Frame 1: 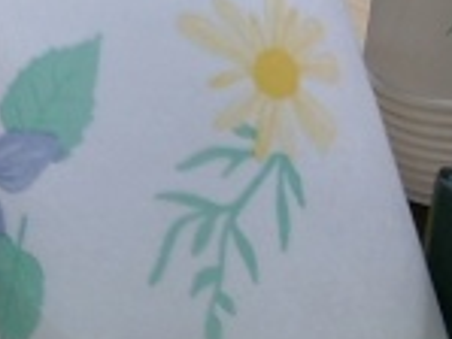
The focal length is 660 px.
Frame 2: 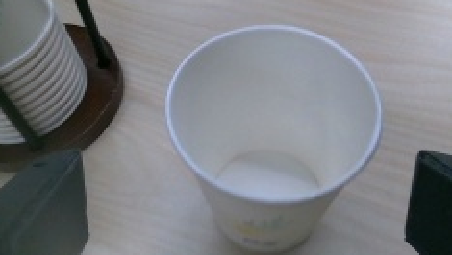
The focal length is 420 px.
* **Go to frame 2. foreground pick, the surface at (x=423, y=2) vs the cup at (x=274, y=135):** cup at (x=274, y=135)
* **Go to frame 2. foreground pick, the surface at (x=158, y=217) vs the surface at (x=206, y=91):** surface at (x=206, y=91)
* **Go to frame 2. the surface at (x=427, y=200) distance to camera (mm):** 93
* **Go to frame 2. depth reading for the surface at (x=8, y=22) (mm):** 176
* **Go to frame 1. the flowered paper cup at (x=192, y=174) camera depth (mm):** 71
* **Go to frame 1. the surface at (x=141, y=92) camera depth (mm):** 70
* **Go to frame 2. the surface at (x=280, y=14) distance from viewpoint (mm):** 280
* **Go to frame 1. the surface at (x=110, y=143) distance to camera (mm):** 70
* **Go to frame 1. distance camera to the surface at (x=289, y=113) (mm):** 74
